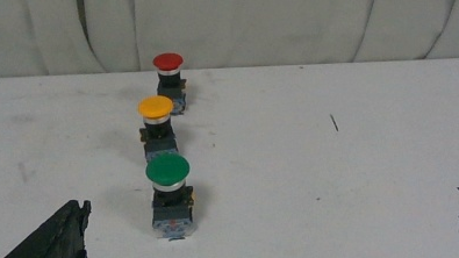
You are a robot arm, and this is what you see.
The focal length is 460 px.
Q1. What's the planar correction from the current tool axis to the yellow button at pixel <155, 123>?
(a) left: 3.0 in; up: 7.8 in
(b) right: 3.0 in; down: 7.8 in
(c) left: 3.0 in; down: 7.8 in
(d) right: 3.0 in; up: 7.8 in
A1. c

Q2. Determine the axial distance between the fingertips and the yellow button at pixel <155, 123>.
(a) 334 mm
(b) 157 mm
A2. a

